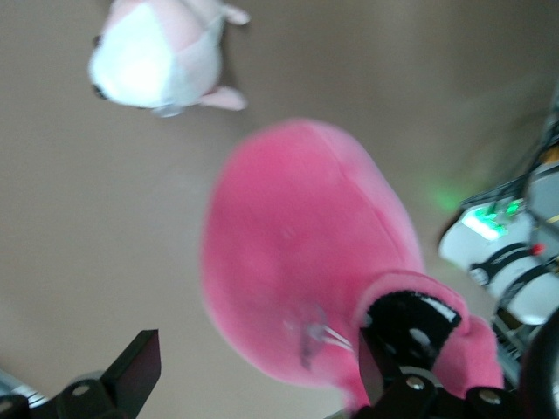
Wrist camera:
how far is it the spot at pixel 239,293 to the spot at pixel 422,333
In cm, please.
around 8.9 centimeters
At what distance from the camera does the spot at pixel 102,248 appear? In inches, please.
around 21.3 inches
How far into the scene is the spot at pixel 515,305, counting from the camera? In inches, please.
around 25.9 inches
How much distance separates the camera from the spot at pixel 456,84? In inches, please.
around 22.7 inches
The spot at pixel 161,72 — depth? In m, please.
around 0.283 meters
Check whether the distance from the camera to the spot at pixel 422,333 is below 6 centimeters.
no
